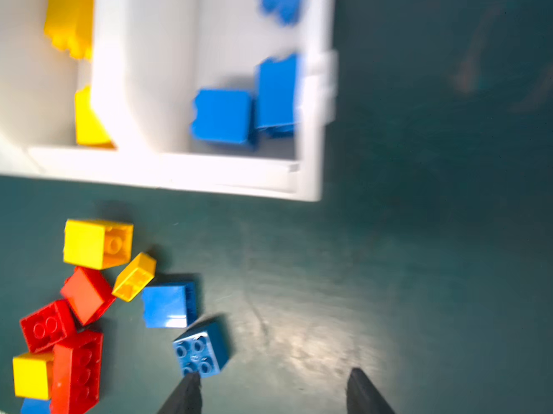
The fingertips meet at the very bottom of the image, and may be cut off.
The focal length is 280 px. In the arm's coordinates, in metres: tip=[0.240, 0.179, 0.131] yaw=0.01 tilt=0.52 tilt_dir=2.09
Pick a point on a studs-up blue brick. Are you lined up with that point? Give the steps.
Studs-up blue brick: pixel (200, 349)
Spot straight below the gripper: (307, 297)
Error right in the image ≈ -0.079 m
Error up in the image ≈ -0.037 m
Image right, in the arm's axes = (cos(yaw), sin(yaw)) = (cos(0.01), sin(0.01)) = (1.000, 0.010)
Image up, in the arm's axes = (-sin(yaw), cos(yaw)) = (-0.010, 1.000)
Move = error right × image right + error up × image up = -0.079 × (1.000, 0.010) + (-0.037) × (-0.010, 1.000) = (-0.079, -0.038) m
Goal = tip + move = (0.240, 0.179) + (-0.079, -0.038) = (0.161, 0.141) m
Distance to move = √((-0.079)² + (-0.038)²) = 0.088 m
Lined up (within 0.02 m)? 0.088 ≥ 0.02, so no
